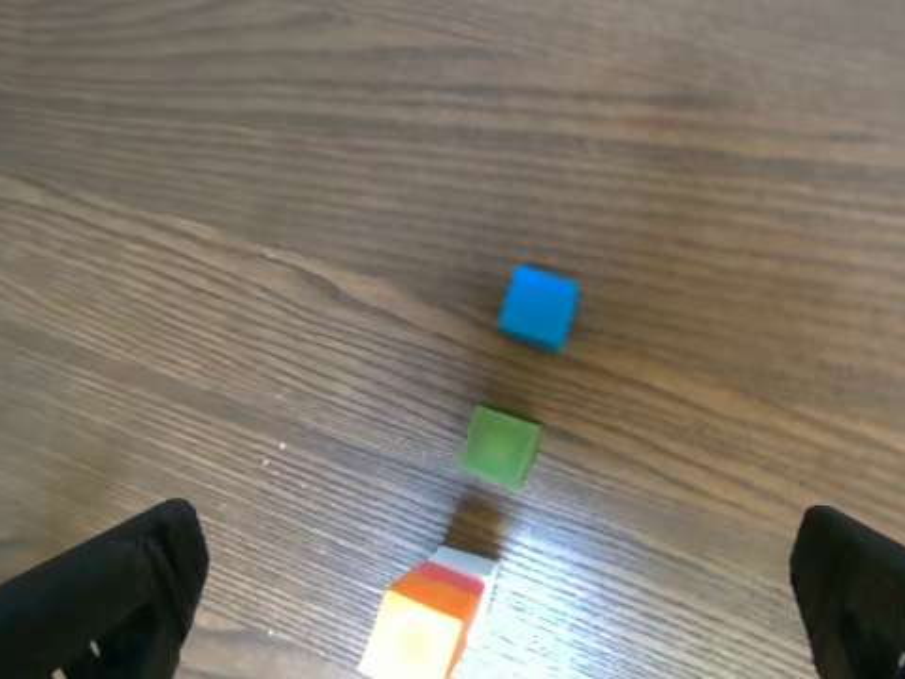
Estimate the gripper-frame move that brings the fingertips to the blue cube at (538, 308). 1.4 cm to the right / 2.9 cm down / 15.0 cm forward.
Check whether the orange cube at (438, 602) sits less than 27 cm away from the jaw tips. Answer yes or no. Yes.
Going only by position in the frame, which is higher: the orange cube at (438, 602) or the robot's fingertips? The robot's fingertips.
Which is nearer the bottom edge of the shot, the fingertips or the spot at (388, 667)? The spot at (388, 667).
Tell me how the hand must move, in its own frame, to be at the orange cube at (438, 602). 1.9 cm to the left / 8.9 cm down / 5.9 cm forward.
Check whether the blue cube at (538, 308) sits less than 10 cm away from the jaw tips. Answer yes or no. No.
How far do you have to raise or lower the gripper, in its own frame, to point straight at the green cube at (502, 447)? 7.5 cm down.
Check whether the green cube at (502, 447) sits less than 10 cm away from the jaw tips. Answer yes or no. No.
